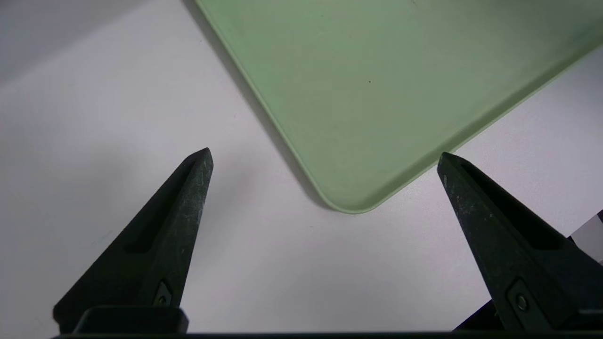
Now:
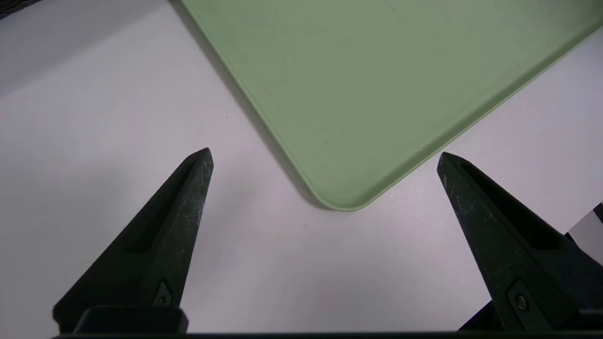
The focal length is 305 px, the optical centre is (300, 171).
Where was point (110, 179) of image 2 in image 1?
[109, 172]
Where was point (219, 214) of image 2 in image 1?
[222, 211]
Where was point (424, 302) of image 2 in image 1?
[422, 303]
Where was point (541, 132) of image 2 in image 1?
[553, 137]
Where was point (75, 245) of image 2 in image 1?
[73, 239]
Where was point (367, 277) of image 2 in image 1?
[367, 278]
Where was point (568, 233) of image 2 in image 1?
[570, 237]
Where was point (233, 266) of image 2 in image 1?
[235, 263]
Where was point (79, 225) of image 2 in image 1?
[77, 218]
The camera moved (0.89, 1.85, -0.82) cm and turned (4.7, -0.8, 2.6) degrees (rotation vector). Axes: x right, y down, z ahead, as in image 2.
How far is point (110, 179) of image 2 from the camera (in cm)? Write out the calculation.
Match in image 1: (109, 172)
Lens distortion: small
Without the rotation = (109, 172) rotated by (-4.7, 0.8, -2.6) degrees = (115, 206)
Disparity in y = 206 − 179 = 27 px
Pixels from centre = 206 − 171 = 35 px
Depth = (focal length × move down − pixels from centre × move ahead) / disparity = (305 × 1.85 − 35 × (-0.82)) / 27 = (564.25 − (-28.7)) / 27 = 592.95 / 27 = 22.0 cm
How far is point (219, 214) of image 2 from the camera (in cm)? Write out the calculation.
Match in image 1: (222, 211)
Lens distortion: small
Without the rotation = (222, 211) rotated by (-4.7, 0.8, -2.6) degrees = (228, 240)
Disparity in y = 240 − 214 = 26 px
Pixels from centre = 240 − 171 = 69 px
Depth = (focal length × move down − pixels from centre × move ahead) / disparity = (305 × 1.85 − 69 × (-0.82)) / 26 = (564.25 − (-56.58)) / 26 = 620.83 / 26 = 23.9 cm
